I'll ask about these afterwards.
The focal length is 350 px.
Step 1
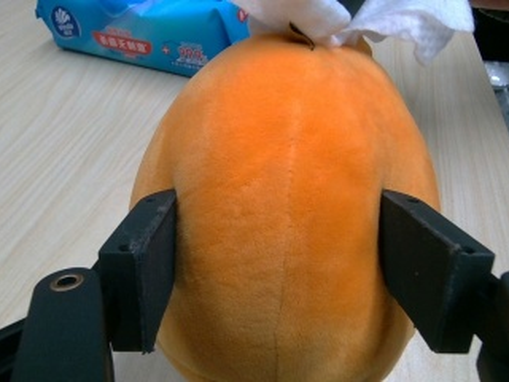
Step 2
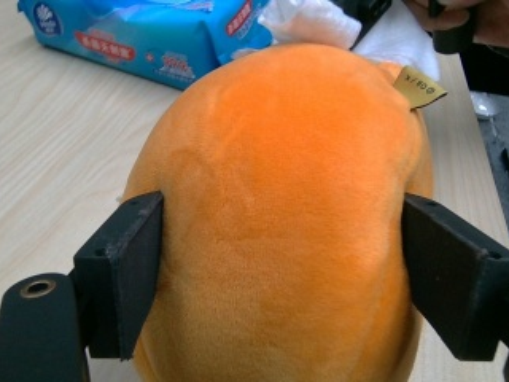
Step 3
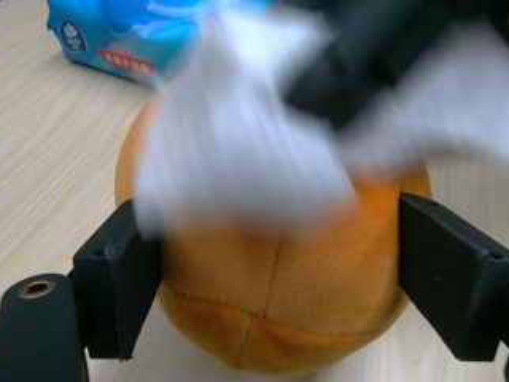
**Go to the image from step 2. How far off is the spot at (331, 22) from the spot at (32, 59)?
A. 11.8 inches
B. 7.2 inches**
A.

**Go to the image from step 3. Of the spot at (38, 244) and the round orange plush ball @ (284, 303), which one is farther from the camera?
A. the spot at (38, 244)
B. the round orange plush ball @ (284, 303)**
A.

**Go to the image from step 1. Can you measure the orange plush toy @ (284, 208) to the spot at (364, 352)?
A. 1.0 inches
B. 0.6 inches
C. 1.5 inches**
C.

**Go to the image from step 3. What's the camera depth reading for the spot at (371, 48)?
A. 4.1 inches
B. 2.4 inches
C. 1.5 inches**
B.

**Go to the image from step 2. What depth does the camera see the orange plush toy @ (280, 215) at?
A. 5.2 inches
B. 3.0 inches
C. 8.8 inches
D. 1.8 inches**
B.

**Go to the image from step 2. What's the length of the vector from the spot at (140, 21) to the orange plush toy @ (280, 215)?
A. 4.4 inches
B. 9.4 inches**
B.

